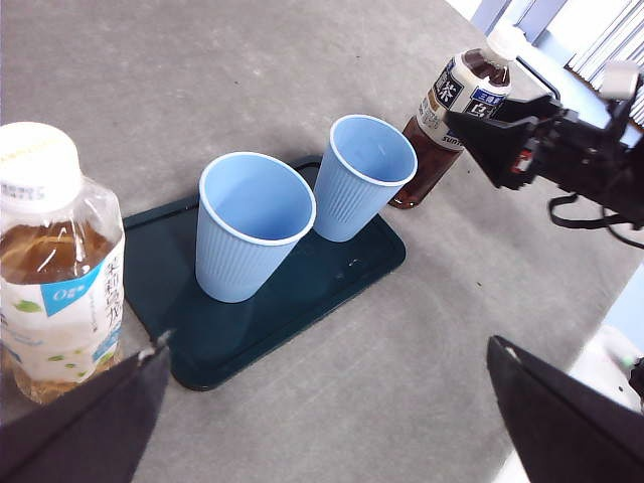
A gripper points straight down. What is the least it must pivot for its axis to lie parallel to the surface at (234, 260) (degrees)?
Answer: 6 degrees
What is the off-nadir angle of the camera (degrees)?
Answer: 41 degrees
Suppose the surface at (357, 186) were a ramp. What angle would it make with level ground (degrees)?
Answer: 80 degrees
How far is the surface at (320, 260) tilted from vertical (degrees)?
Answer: 90 degrees
